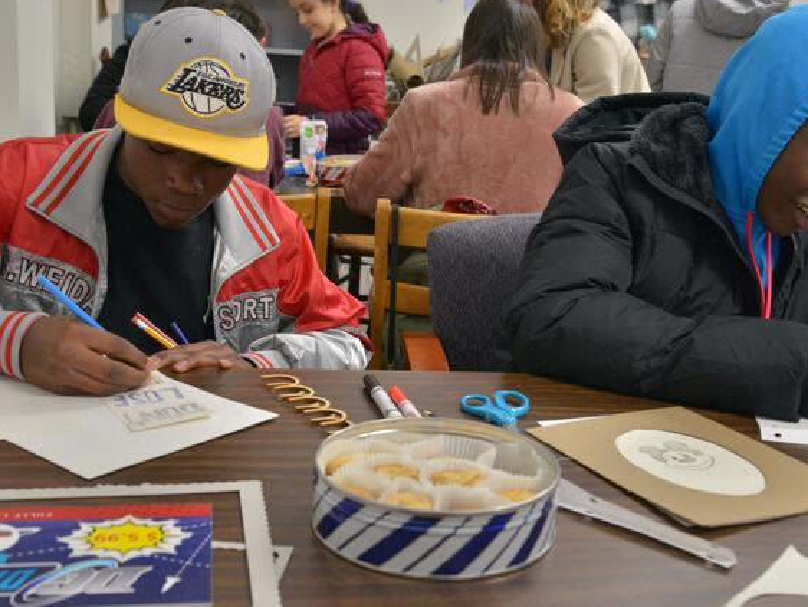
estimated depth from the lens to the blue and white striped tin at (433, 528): 1.1 meters
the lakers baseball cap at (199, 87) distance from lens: 1.7 meters
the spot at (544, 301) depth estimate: 1.7 meters
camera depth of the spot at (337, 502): 1.2 meters
